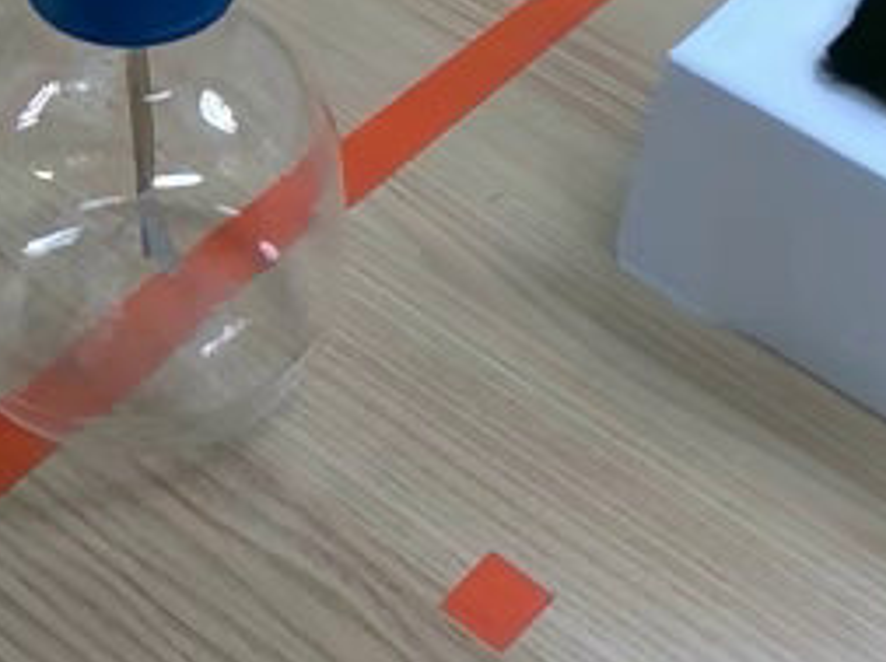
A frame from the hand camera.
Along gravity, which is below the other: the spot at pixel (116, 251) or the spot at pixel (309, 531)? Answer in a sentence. The one that's lower is the spot at pixel (309, 531).
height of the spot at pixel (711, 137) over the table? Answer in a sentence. Measured up from the table, the spot at pixel (711, 137) is at 5.9 centimeters.
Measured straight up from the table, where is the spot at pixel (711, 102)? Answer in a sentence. Measured up from the table, the spot at pixel (711, 102) is at 6.9 centimeters.
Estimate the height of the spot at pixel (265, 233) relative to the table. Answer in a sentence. Measured up from the table, the spot at pixel (265, 233) is at 6.7 centimeters.
